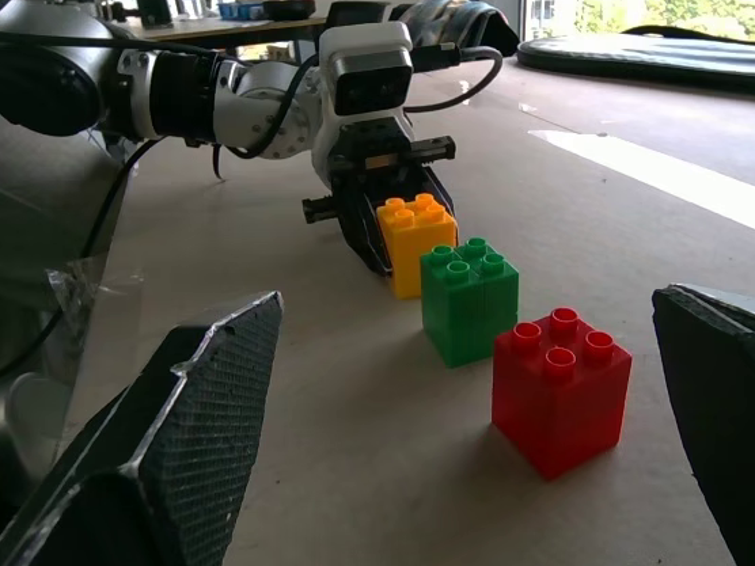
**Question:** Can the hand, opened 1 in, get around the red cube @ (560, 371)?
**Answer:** Nope.

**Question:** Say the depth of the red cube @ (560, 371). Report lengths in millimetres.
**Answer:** 153 mm.

